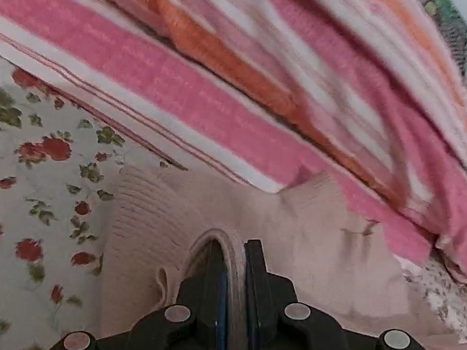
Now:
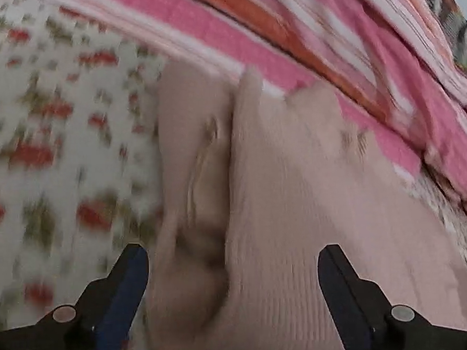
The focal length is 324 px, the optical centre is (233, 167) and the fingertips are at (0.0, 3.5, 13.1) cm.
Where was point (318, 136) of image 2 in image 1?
[315, 233]
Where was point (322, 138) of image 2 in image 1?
[320, 235]
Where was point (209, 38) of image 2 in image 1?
[195, 111]
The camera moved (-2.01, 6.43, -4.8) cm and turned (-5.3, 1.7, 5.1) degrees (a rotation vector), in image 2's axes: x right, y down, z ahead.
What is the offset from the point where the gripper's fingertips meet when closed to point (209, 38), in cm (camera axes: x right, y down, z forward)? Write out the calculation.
Match in image 1: (195, 111)
Lens distortion: too large to triangulate
Depth by eye ≈ 30.7 cm
Right of the camera ≈ -2.4 cm
Down from the camera ≈ -13.0 cm
Offset = (right, down, depth) - fingertips = (-2.4, -13.0, 30.7) - (0.0, 3.5, 13.1) = (-2.4, -16.5, 17.6) cm
Between the fingers? no
